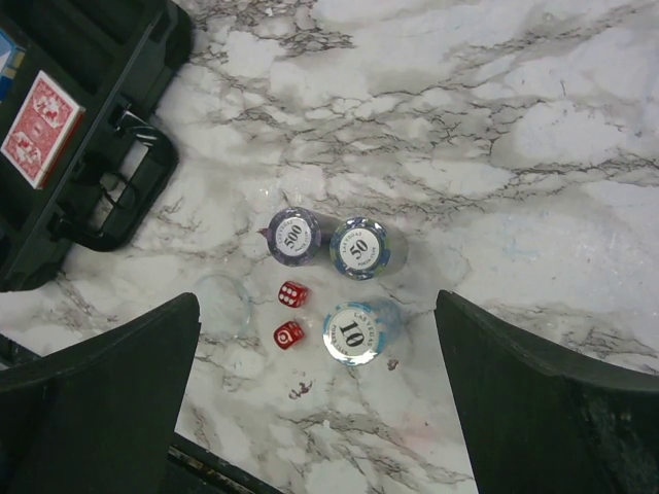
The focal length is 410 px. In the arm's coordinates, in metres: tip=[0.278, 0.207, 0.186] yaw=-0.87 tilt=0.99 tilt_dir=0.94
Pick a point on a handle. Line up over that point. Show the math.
Handle: pixel (149, 179)
Going straight down, the gripper lands at: (404, 291)
Offset right in the picture ≈ -0.230 m
Offset up in the picture ≈ 0.107 m
Picture right, in the arm's axes = (cos(yaw), sin(yaw)) = (cos(-0.87), sin(-0.87)) = (0.645, -0.764)
Picture up, in the arm's axes = (-sin(yaw), cos(yaw)) = (0.764, 0.645)
Move = offset right × picture right + offset up × picture up = -0.230 × (0.645, -0.764) + 0.107 × (0.764, 0.645) = (-0.067, 0.245) m
Goal = tip + move = (0.278, 0.207) + (-0.067, 0.245) = (0.211, 0.452) m
Distance to move = √((-0.067)² + 0.245²) = 0.254 m
Lined up before the move (within 0.02 m)? 0.254 ≥ 0.02, so no
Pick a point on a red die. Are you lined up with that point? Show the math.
Red die: pixel (289, 333)
Going straight down, the gripper lands at: (404, 291)
Offset right in the picture ≈ -0.090 m
Offset up in the picture ≈ -0.032 m
Picture right, in the arm's axes = (cos(yaw), sin(yaw)) = (cos(-0.87), sin(-0.87)) = (0.645, -0.764)
Picture up, in the arm's axes = (-sin(yaw), cos(yaw)) = (0.764, 0.645)
Move = offset right × picture right + offset up × picture up = -0.090 × (0.645, -0.764) + (-0.032) × (0.764, 0.645) = (-0.082, 0.048) m
Goal = tip + move = (0.278, 0.207) + (-0.082, 0.048) = (0.196, 0.255) m
Distance to move = √((-0.082)² + 0.048²) = 0.095 m
Lined up (within 0.02 m)? 0.095 ≥ 0.02, so no
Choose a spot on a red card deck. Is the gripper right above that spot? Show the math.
Red card deck: pixel (46, 118)
Going straight down, the gripper lands at: (404, 291)
Offset right in the picture ≈ -0.310 m
Offset up in the picture ≈ 0.162 m
Picture right, in the arm's axes = (cos(yaw), sin(yaw)) = (cos(-0.87), sin(-0.87)) = (0.645, -0.764)
Picture up, in the arm's axes = (-sin(yaw), cos(yaw)) = (0.764, 0.645)
Move = offset right × picture right + offset up × picture up = -0.310 × (0.645, -0.764) + 0.162 × (0.764, 0.645) = (-0.076, 0.341) m
Goal = tip + move = (0.278, 0.207) + (-0.076, 0.341) = (0.202, 0.548) m
Distance to move = √((-0.076)² + 0.341²) = 0.349 m
Lined up (within 0.02 m)? 0.349 ≥ 0.02, so no
